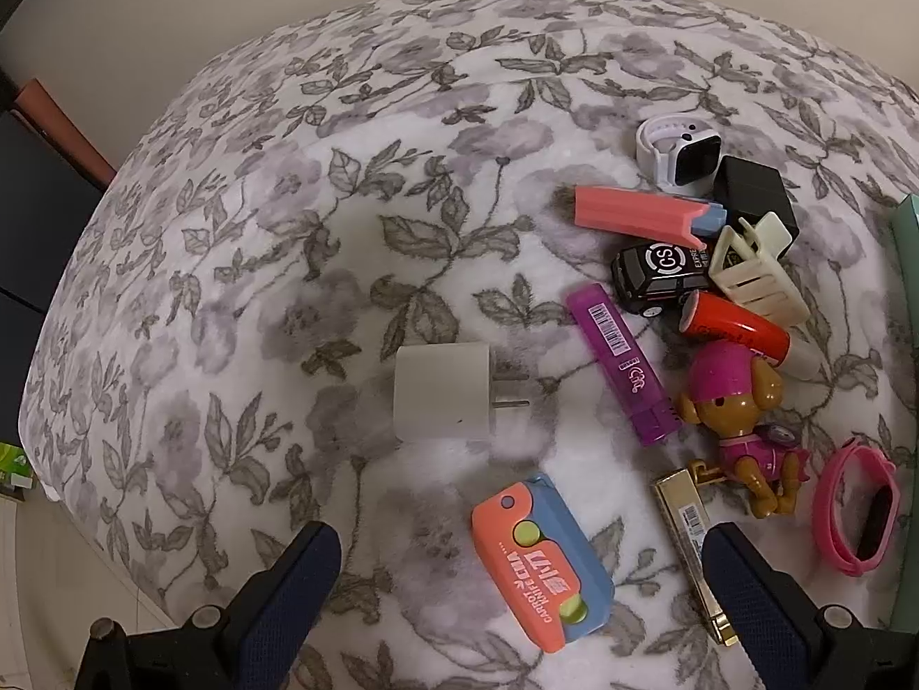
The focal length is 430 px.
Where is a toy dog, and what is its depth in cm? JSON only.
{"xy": [740, 420], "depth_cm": 15.8}
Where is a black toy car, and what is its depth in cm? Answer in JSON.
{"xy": [660, 273], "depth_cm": 17.9}
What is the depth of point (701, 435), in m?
0.18
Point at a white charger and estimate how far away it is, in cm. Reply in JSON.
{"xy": [442, 392], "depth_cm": 17.6}
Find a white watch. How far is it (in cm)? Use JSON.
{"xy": [678, 151], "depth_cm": 19.3}
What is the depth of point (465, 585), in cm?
18.0
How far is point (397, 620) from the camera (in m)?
0.18
